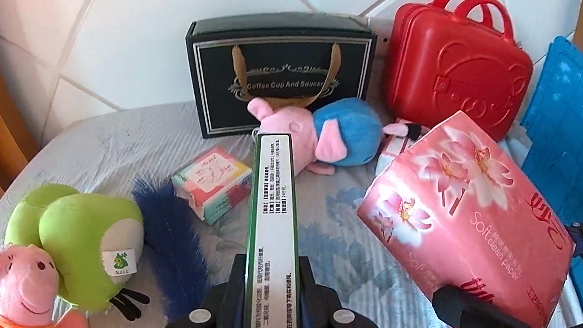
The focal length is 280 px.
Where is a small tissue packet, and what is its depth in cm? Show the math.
Pixel: (213, 184)
Edge pixels: (188, 203), (239, 160)
Apparent span = √((239 − 188)² + (203 − 160)²) = 67 px
Physical span ≈ 8.4 cm
Distance from the camera = focal length × physical span ÷ apparent span = 280 × 8.4 ÷ 67 = 35.1 cm
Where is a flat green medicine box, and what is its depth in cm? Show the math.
Pixel: (270, 272)
Edge pixels: (245, 281), (298, 281)
Apparent span = 298 − 245 = 53 px
Physical span ≈ 2.0 cm
Distance from the camera = focal length × physical span ÷ apparent span = 280 × 2.0 ÷ 53 = 10.6 cm
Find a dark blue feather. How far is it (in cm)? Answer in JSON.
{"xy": [176, 249], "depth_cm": 30.1}
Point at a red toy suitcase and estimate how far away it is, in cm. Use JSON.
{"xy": [458, 65], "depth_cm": 32.7}
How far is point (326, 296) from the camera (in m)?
0.092
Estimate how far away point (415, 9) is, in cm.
32.0
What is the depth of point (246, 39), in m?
0.331
